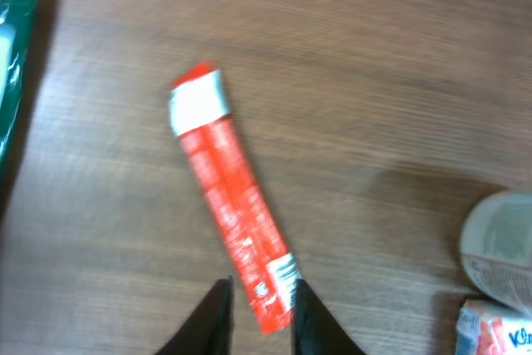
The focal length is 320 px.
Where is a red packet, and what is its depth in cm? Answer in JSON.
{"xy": [261, 256], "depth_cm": 17.4}
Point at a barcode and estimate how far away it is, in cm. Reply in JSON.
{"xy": [283, 269], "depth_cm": 17.6}
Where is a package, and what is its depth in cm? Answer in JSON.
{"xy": [498, 331], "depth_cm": 17.1}
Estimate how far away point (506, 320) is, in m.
0.17
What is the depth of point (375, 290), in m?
0.19
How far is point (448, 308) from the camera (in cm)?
19.5
